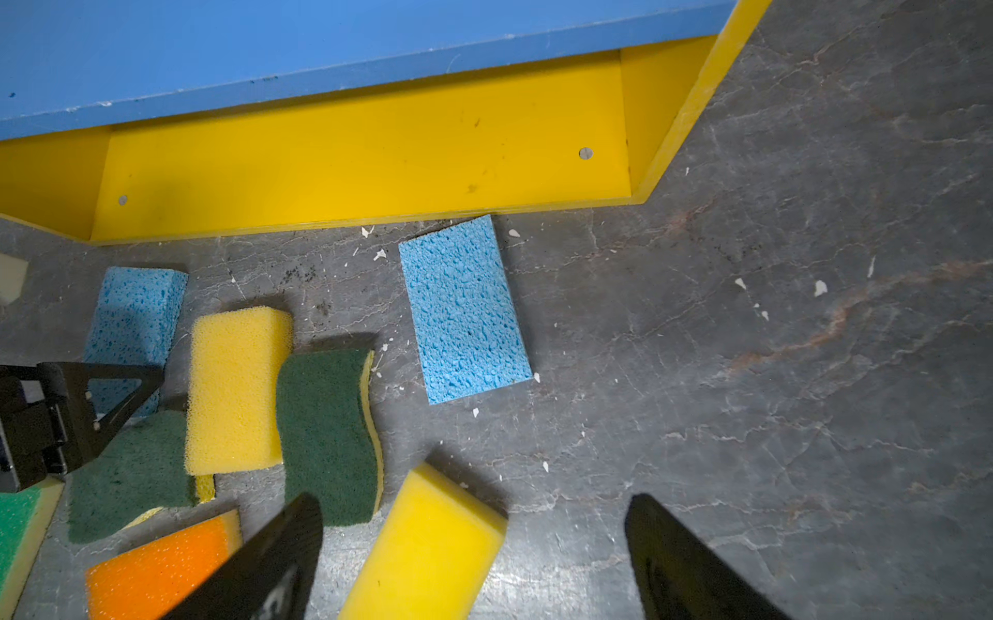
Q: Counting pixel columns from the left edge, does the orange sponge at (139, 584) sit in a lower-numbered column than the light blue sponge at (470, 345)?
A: yes
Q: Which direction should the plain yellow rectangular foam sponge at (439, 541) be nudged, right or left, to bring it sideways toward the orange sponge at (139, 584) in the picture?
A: left
